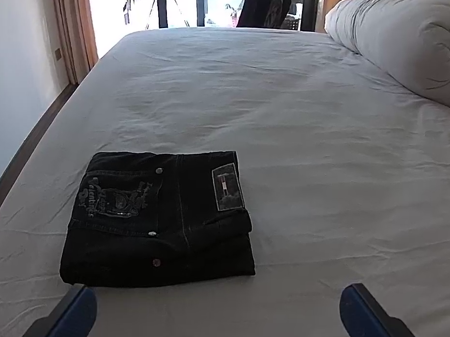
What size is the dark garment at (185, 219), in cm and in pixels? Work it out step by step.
Actual span ≈ 23.0 cm
Endpoints: (70, 220), (250, 219)
Span in the image = √((250 - 70)² + (220 - 219)²) = 180 px
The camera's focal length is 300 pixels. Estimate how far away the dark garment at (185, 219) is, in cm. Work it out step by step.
Depth = focal length · actual span / span in the image = 300 · 23.0 / 180 = 38.3 cm
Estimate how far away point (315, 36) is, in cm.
123.4
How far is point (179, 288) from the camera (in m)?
0.341
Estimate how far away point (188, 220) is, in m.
0.367
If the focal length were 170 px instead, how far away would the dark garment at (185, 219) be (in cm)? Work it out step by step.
Depth = focal length · actual span / span in the image = 170 · 23.0 / 180 = 21.7 cm
